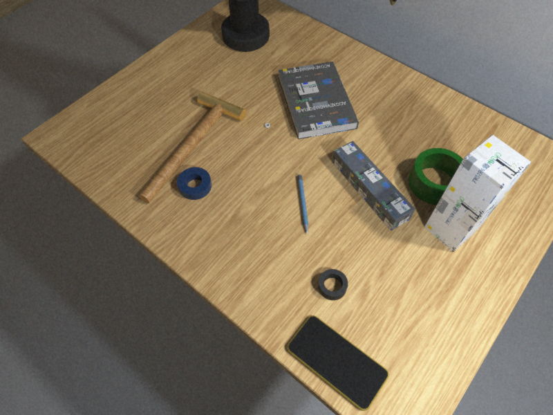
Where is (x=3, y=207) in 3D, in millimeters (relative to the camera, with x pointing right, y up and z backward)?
(-1158, 1, -1898)

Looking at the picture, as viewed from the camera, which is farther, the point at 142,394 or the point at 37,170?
the point at 37,170

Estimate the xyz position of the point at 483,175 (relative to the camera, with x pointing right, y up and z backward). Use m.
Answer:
(0.299, 0.046, -0.645)

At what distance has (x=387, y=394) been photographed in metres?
0.684

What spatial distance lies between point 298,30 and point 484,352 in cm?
84.5

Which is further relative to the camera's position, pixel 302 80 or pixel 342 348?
pixel 302 80

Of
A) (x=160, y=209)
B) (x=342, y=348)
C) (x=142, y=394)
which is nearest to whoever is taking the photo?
(x=342, y=348)

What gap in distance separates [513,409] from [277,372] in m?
0.791

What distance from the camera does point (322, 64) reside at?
3.396 feet

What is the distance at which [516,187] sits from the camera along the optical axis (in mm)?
882

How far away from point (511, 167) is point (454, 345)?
296 mm

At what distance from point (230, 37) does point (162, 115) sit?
26.1 centimetres

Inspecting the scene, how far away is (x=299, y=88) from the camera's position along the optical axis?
0.994m

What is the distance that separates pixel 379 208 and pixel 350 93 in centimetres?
32.4

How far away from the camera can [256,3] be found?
102.7 cm

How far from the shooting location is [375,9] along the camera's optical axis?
1157 millimetres

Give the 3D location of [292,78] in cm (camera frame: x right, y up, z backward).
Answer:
(3.7, 29.2, -101.2)

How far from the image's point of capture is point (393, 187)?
2.739 ft

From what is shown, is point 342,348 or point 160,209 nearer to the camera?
point 342,348

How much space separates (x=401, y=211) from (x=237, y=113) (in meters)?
0.402

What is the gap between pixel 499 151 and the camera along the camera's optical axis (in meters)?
0.659

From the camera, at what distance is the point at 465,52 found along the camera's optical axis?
1.072 meters

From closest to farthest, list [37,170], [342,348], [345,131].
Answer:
[342,348]
[345,131]
[37,170]
